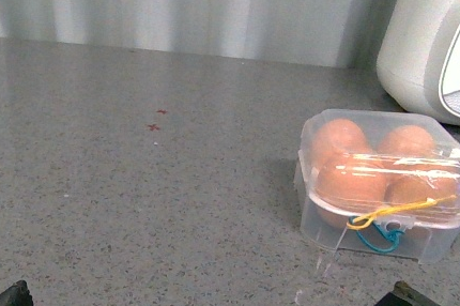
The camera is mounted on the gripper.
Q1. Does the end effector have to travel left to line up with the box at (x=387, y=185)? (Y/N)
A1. N

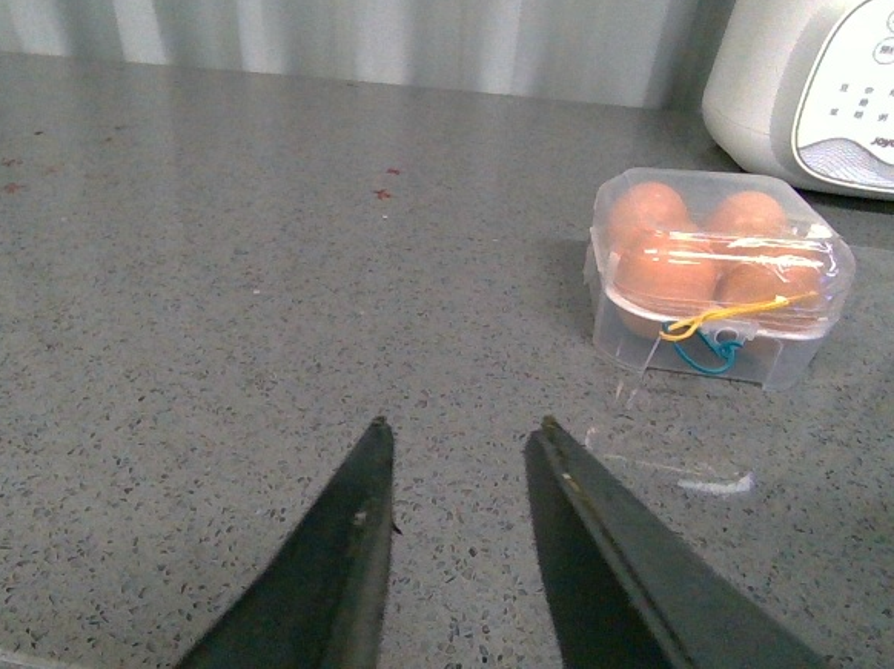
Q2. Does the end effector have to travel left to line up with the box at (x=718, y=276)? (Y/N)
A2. N

